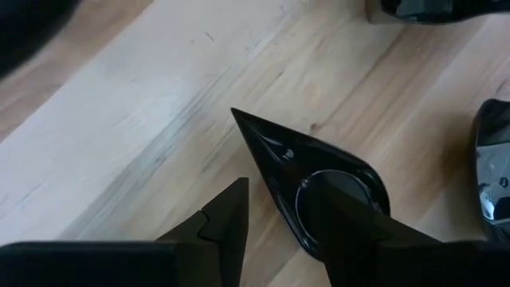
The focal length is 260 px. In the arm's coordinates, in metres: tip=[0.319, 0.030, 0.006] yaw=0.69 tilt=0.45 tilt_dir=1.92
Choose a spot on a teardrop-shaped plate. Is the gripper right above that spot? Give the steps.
Teardrop-shaped plate: pixel (311, 183)
Going straight down, the gripper lands at: (280, 191)
Gap right in the image ≈ 0.010 m
Gap up in the image ≈ 0.003 m
Image right, in the arm's axes = (cos(yaw), sin(yaw)) = (cos(0.69), sin(0.69)) = (0.771, 0.637)
Image up, in the arm's axes = (-sin(yaw), cos(yaw)) = (-0.637, 0.771)
Move = gap right · image right + gap up · image up = 0.010 · (0.771, 0.637) + 0.003 · (-0.637, 0.771) = (0.006, 0.009) m
Goal = tip + move = (0.319, 0.030) + (0.006, 0.009) = (0.325, 0.039) m
Length of the move = √(0.006² + 0.009²) = 0.011 m
Lined up (within 0.02 m)? 0.011 < 0.02, so yes
